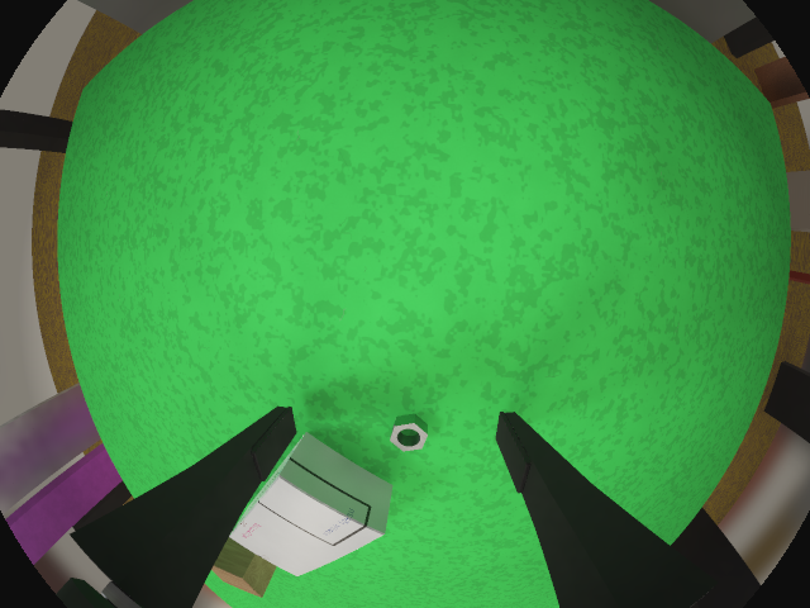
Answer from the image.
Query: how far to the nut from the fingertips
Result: About 1.4 cm.
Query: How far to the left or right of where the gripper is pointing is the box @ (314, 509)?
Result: Left: 3.6 cm.
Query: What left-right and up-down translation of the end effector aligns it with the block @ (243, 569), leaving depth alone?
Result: Left: 13.2 cm, down: 17.0 cm.
